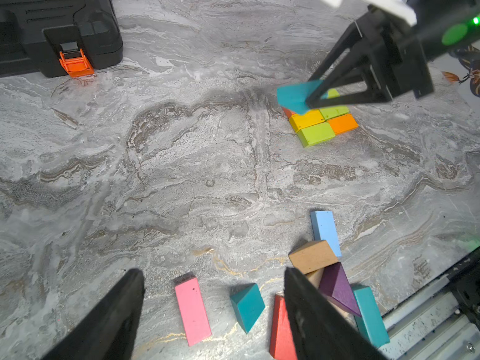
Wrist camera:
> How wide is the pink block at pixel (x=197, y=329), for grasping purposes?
3 centimetres
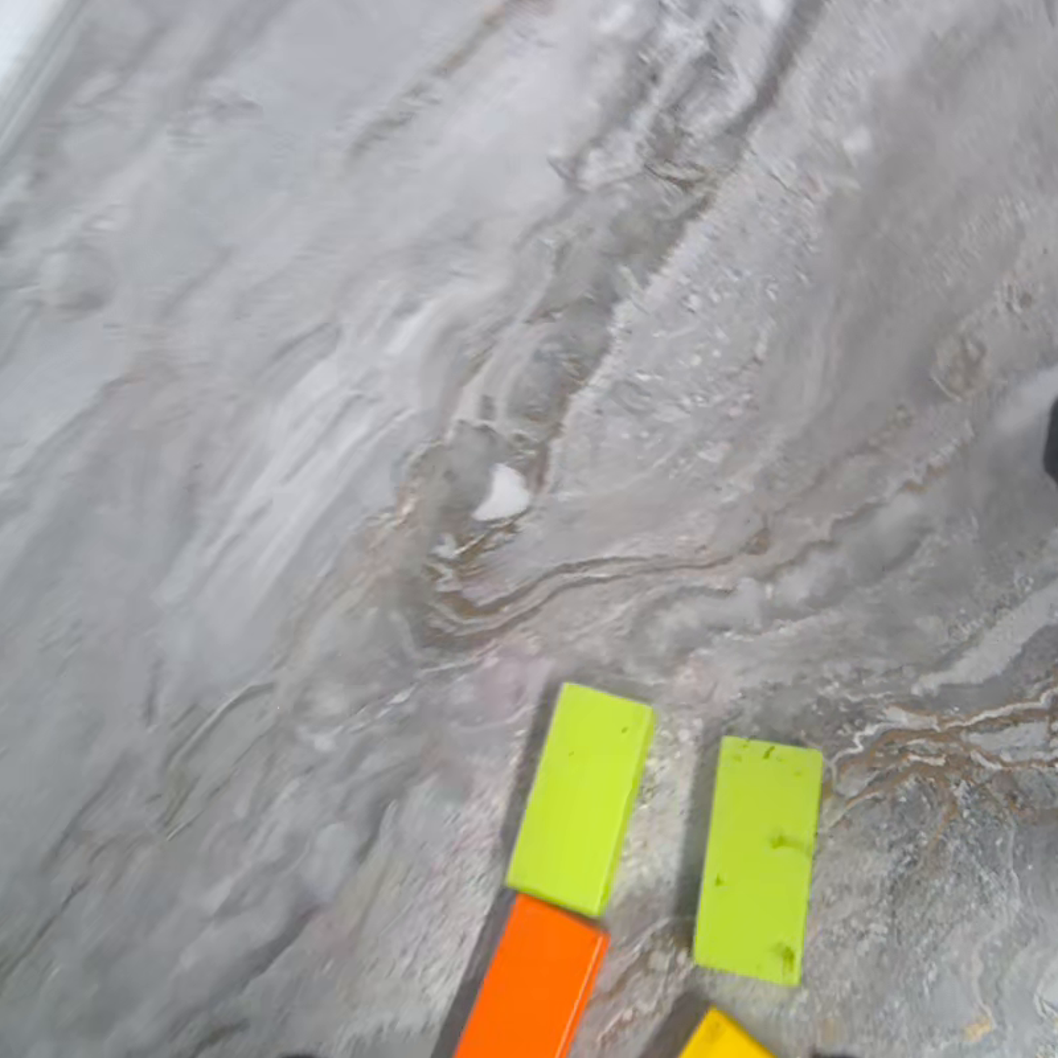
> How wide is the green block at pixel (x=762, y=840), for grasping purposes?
3 centimetres
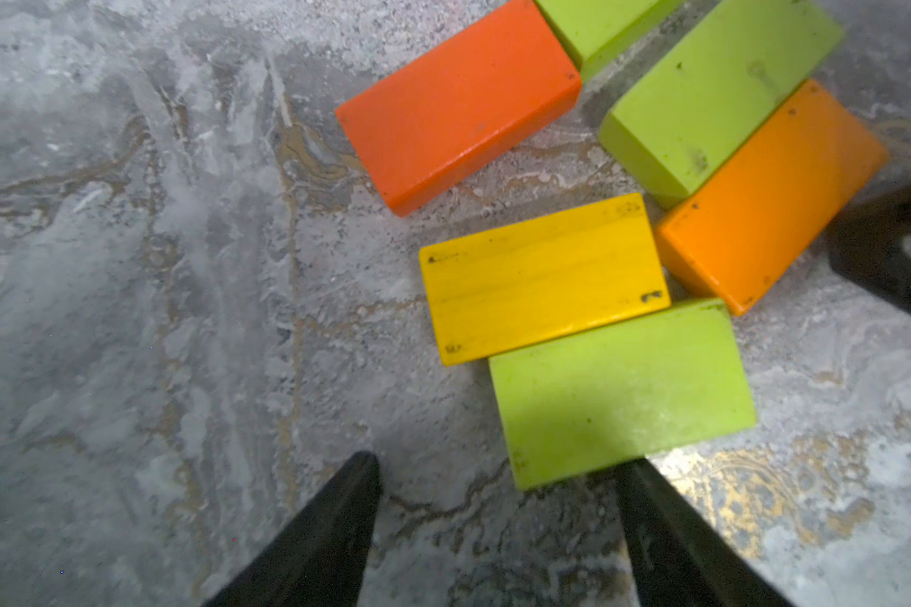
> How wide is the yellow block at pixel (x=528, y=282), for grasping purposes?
3 centimetres
